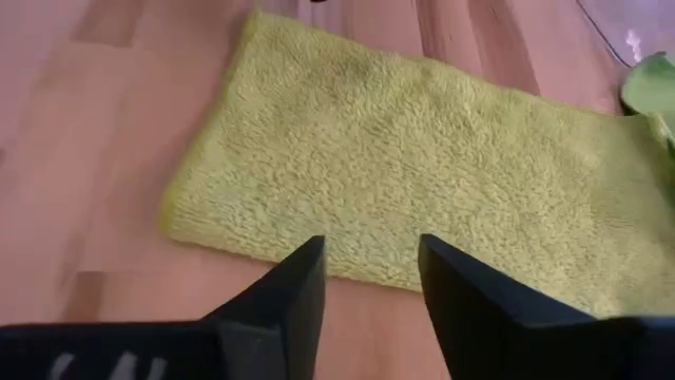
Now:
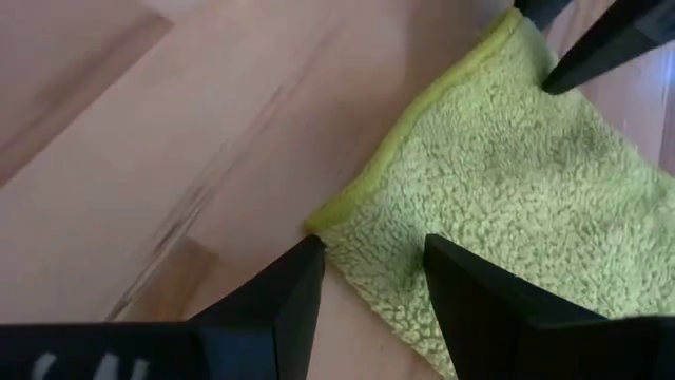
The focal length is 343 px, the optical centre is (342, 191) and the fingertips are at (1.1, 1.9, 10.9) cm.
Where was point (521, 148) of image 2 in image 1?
[301, 99]
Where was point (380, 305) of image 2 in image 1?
[229, 244]
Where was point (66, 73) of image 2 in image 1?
out of view
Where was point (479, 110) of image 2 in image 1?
[258, 89]
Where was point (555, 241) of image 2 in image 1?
[355, 147]
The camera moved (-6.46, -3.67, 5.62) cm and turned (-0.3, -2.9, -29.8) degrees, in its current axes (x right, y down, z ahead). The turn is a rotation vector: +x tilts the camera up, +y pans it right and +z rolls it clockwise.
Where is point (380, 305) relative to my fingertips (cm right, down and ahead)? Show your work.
Same point in image 1: (229, 244)
Lens distortion: small
Without the rotation = (229, 244) rotated by (0.3, 2.9, 29.8) degrees = (237, 184)
Disparity in x = 237 - 380 = -143 px
Pixels from centre = 237 - 342 = -105 px
Depth = (focal length * move right - pixels from centre * move ahead) / disparity = (343 * (-6.46) - (-105) * 5.62) / (-143) = (-2215.78 - (-590.1)) / (-143) = -1625.68 / (-143) = 11.4 cm
Right of the camera = (x - centre x) * depth / focal length = (380 - 342) * 11.4 / 343 = 1.3 cm
Down from the camera = (y - centre y) * depth / focal length = (305 - 191) * 11.4 / 343 = 3.8 cm
From the fingertips = (right, down, depth) - fingertips = (1.3, 3.8, 11.4) - (1.1, 1.9, 10.9) = (0.2, 1.9, 0.5) cm
Would the fingertips close on that exact spot? no
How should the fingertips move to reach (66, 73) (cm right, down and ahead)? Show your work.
Same point in image 1: out of view, so can't triangulate
Depth ≈ 9.8 cm
Right of the camera = (x - centre x) * depth / focal length = (66 - 342) * 9.8 / 343 = -7.9 cm
Down from the camera = (y - centre y) * depth / focal length = (73 - 191) * 9.8 / 343 = -3.4 cm
From the fingertips = (right, down, depth) - fingertips = (-7.9, -3.4, 9.8) - (1.1, 1.9, 10.9) = (-9.0, -5.3, -1.1) cm
Would the fingertips close on that exact spot? no
